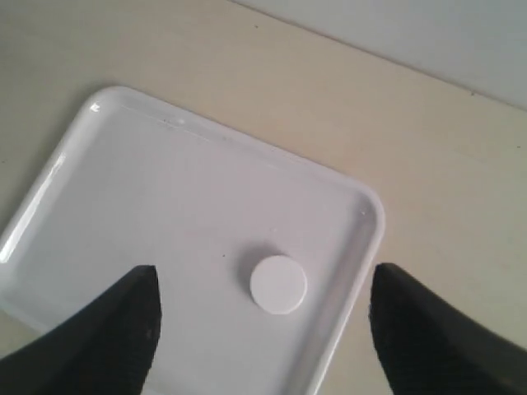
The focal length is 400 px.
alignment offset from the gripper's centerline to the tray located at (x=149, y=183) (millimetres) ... 89 to the left / 41 down
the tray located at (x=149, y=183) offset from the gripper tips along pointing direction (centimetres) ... 20.2
